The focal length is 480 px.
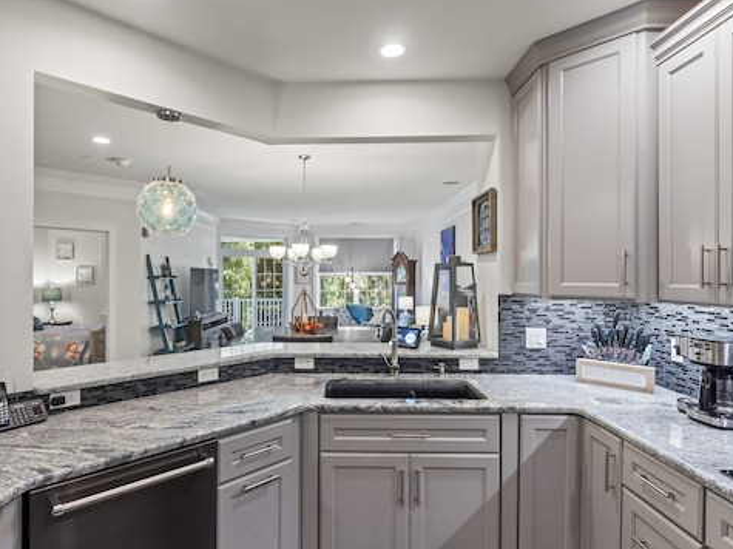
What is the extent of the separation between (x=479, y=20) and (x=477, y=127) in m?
0.71

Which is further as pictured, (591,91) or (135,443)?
(591,91)

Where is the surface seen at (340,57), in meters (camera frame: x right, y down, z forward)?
(-0.14, -1.10, 2.43)

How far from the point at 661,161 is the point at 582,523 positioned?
5.16 feet

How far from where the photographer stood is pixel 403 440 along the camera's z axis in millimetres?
2171

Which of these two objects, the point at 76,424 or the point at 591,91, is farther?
the point at 591,91

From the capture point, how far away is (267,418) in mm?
1929

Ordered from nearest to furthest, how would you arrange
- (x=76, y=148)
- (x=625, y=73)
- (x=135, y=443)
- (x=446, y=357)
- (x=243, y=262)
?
1. (x=135, y=443)
2. (x=625, y=73)
3. (x=446, y=357)
4. (x=76, y=148)
5. (x=243, y=262)

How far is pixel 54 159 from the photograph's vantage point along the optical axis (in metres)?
4.30

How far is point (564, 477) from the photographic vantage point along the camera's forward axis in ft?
7.16

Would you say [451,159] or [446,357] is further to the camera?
[451,159]

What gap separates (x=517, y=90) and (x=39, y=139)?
354 cm

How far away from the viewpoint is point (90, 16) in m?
1.94

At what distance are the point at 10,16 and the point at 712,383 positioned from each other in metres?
2.99

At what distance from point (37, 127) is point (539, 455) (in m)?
3.85

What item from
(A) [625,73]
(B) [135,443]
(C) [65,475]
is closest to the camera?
(C) [65,475]

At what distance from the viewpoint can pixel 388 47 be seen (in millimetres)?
2342

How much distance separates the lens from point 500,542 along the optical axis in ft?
7.20

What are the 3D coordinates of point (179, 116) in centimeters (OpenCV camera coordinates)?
(-93, -78, 231)

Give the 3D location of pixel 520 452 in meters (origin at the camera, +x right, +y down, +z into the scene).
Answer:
(0.68, 0.79, 2.18)

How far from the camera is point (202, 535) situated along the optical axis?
1.68m

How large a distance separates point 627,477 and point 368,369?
52.7 inches

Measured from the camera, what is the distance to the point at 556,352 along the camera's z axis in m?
2.78
